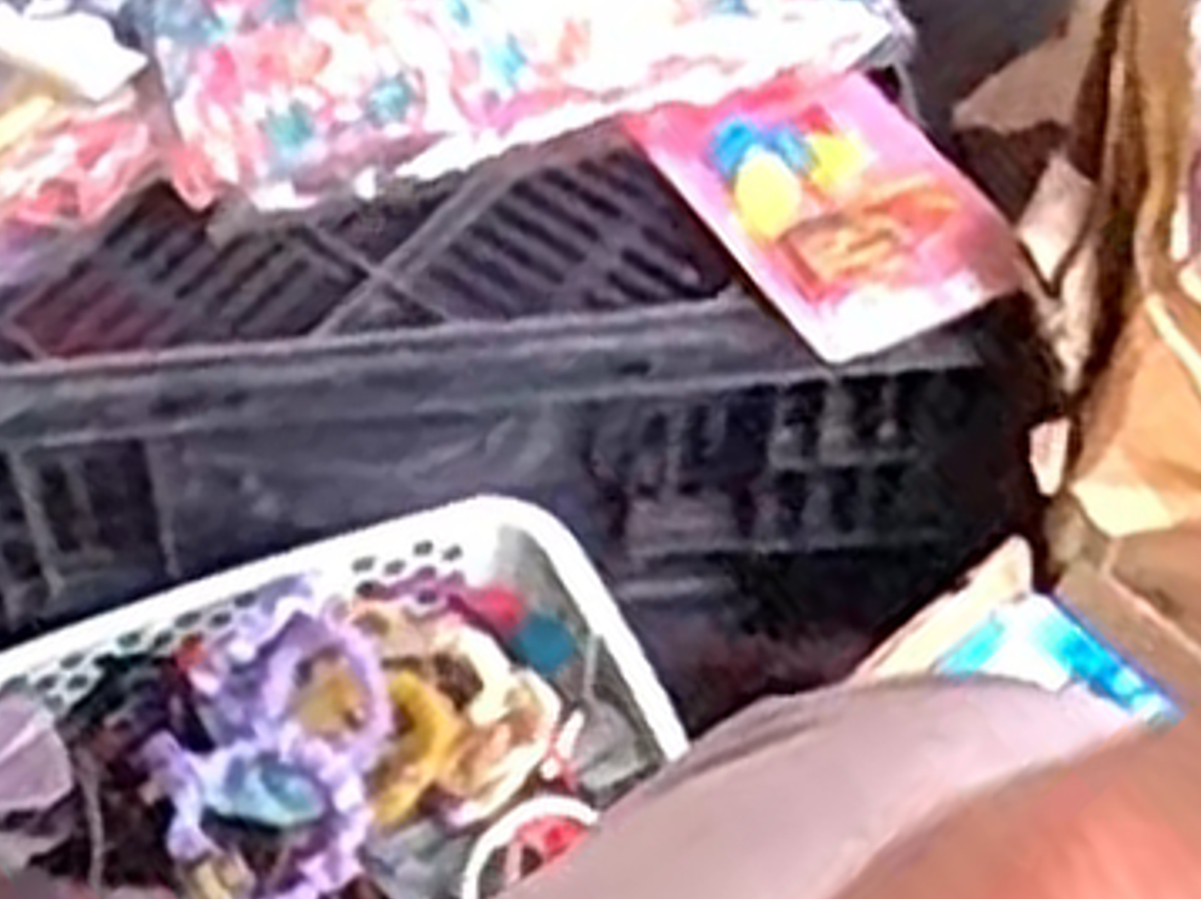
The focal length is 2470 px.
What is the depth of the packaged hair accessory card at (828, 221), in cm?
76.1
